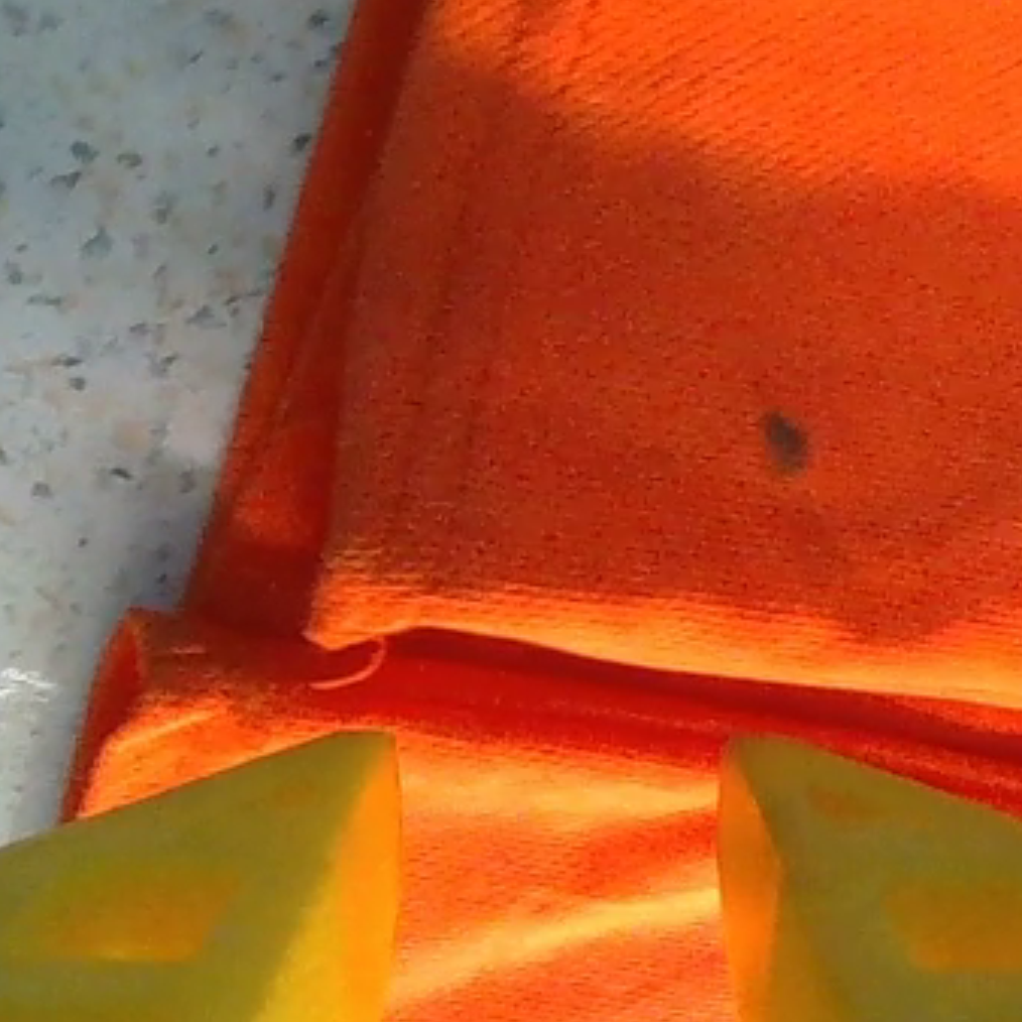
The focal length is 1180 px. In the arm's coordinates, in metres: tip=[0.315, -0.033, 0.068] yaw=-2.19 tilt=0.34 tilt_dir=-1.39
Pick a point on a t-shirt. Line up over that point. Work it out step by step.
T-shirt: at (845, 249)
Spot straight below the gripper: (486, 629)
Error right in the image ~ 0.046 m
Error up in the image ~ 0.037 m
Image right, in the arm's axes = (cos(yaw), sin(yaw)) = (cos(-2.19), sin(-2.19)) = (-0.580, -0.814)
Image up, in the arm's axes = (-sin(yaw), cos(yaw)) = (0.814, -0.580)
Move = error right * image right + error up * image up = 0.046 * (-0.580, -0.814) + 0.037 * (0.814, -0.580) = (0.003, -0.059) m
New position = tip + move = (0.315, -0.033) + (0.003, -0.059) = (0.318, -0.092) m
Length of the move = sqrt(0.003**2 + (-0.059)**2) = 0.059 m
Lined up already (within 0.02 m)? 0.059 >= 0.02, so no
